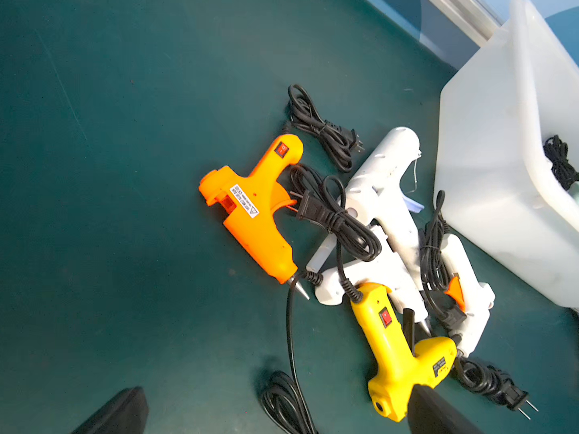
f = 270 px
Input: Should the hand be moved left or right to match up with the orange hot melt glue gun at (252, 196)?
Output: left
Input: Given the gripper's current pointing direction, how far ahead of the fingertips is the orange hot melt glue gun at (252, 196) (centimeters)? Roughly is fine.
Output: 14
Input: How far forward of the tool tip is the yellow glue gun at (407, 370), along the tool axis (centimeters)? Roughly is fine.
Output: 9
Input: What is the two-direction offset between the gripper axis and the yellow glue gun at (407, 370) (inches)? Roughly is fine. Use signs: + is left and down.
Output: [-4, 5]
